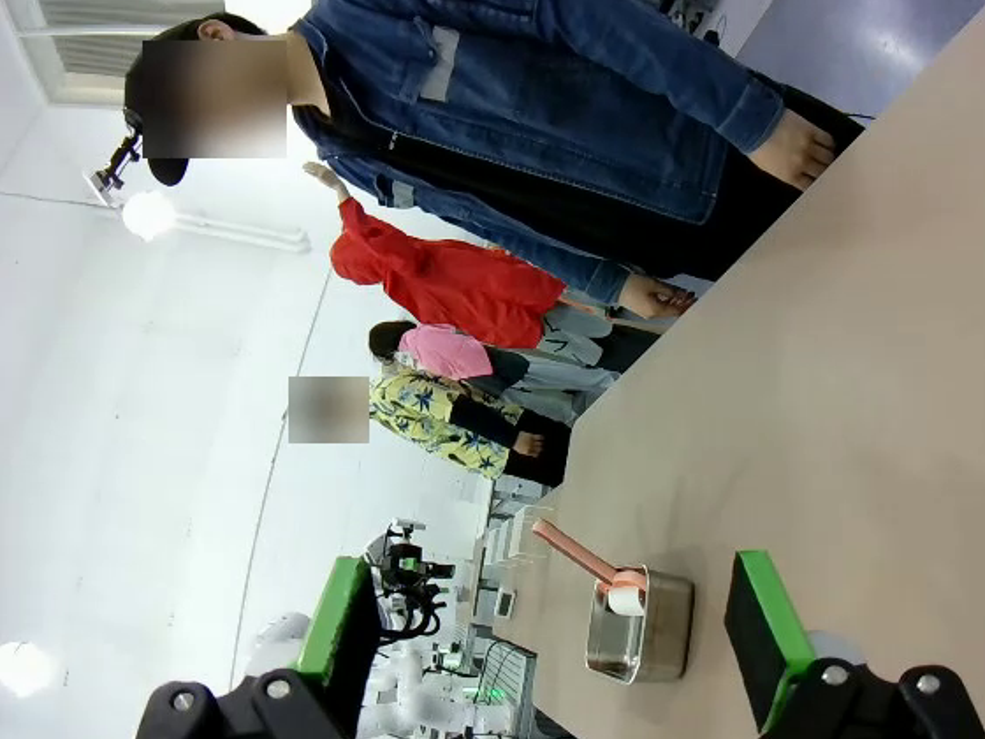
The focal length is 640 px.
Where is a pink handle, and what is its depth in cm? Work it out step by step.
Position in the image: (593, 565)
Endpoints: (534, 523), (612, 577)
Apparent size = √((612 − 534)² + (577 − 523)²) = 95 px
Real size ≈ 11.0 cm
Distance = focal length × real size / apparent size = 640 × 11.0 / 95 = 74.1 cm
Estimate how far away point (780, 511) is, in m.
0.516
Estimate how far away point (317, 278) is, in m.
4.640
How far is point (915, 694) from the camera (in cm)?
9.6
